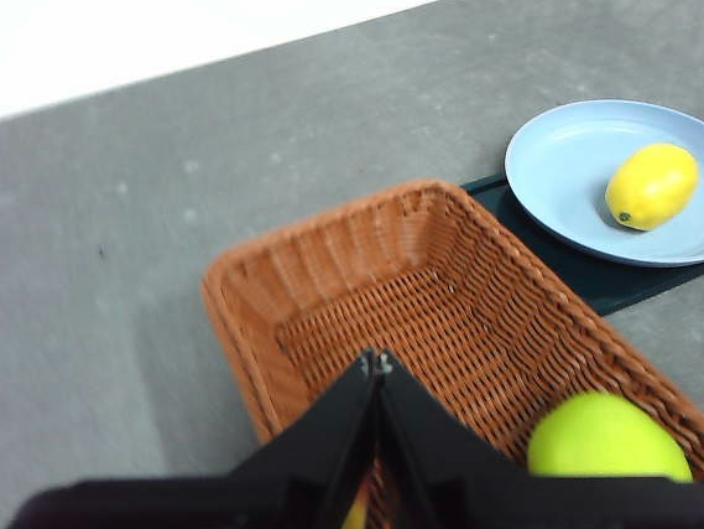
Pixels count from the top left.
<question>Work out how far the surface at (448, 485) is from the camera's viewpoint.</question>
<answer>The estimated depth of the surface at (448, 485) from the camera is 0.064 m.</answer>
<question>Estimate the distance between the camera and the basket at (379, 291).</question>
<answer>The scene depth at the basket at (379, 291) is 0.409 m.</answer>
<question>Estimate the distance between the camera and the surface at (291, 301).</question>
<answer>The distance between the camera and the surface at (291, 301) comes out to 0.398 m.</answer>
<question>Need the closer of the surface at (274, 481) and the surface at (697, 29) to the camera.</question>
<answer>Weighing the surface at (274, 481) against the surface at (697, 29) for camera distance, the nearer is the surface at (274, 481).</answer>
<question>How far is the surface at (267, 447) from me, looking through this camera?</question>
<answer>The distance between the lens and the surface at (267, 447) is 0.088 m.</answer>
<question>which is deeper the surface at (3, 77) or the surface at (77, 418)</question>
<answer>Ranking the surface at (3, 77) and the surface at (77, 418) by depth, the farther comes out as the surface at (3, 77).</answer>
<question>Please give distance of the surface at (267, 447) from the basket at (379, 291).</question>
<answer>Taking depth into account, the surface at (267, 447) and the basket at (379, 291) are 0.323 m apart.</answer>
